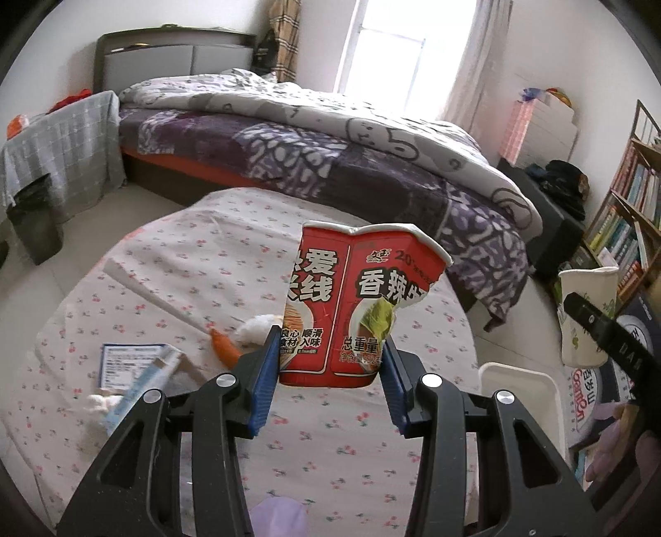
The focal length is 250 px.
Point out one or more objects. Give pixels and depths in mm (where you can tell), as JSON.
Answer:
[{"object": "round table", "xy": [207, 256], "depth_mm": 358}, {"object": "blue-and-white carton", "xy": [136, 372]}, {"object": "orange scrap", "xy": [225, 349], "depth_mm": 250}, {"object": "crushed red noodle cup", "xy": [355, 302], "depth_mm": 108}, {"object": "bed", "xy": [331, 145], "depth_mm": 589}, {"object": "white bin", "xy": [521, 393]}]

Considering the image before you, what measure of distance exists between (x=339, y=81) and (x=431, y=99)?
36.37 inches

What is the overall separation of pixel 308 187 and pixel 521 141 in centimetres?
187.1

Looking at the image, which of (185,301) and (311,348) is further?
(185,301)

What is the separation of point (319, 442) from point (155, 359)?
0.180m

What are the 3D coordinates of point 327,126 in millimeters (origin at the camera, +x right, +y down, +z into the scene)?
(-9, -402, 633)

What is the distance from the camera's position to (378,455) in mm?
211

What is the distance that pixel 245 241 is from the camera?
39.3cm

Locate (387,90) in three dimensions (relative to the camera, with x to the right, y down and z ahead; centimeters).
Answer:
(55.9, -177.5, 201.4)

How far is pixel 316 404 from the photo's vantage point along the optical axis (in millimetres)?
244

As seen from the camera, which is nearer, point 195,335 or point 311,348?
point 311,348

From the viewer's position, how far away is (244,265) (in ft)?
1.188

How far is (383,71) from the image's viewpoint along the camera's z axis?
1.900 metres

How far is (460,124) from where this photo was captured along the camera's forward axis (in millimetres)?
1818

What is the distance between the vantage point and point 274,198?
509 mm

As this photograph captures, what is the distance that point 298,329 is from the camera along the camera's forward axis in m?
0.107
